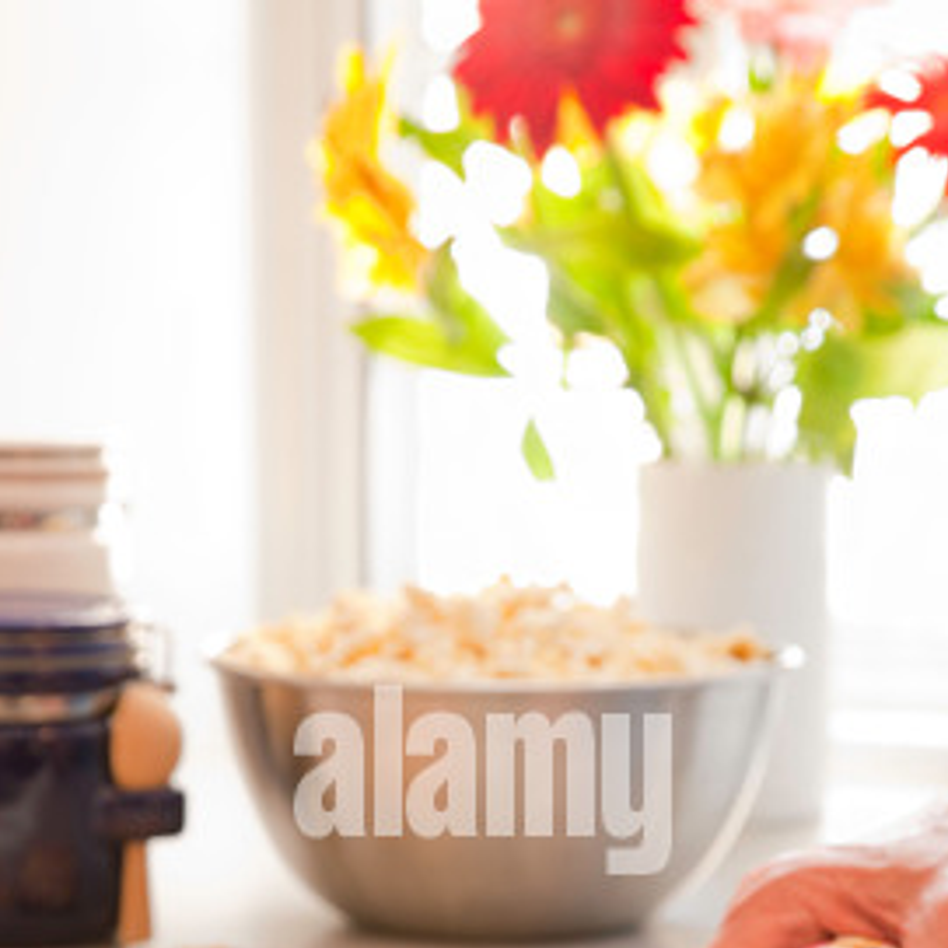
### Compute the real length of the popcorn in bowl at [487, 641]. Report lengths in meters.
0.259 m.

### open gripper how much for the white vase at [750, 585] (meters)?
0.102 m.

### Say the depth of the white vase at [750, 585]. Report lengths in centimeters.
217.6 cm.

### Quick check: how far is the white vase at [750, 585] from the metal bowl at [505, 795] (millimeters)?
369 mm.

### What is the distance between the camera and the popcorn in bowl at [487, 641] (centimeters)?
190.7 cm.

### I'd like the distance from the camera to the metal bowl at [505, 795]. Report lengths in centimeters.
185.4 cm.

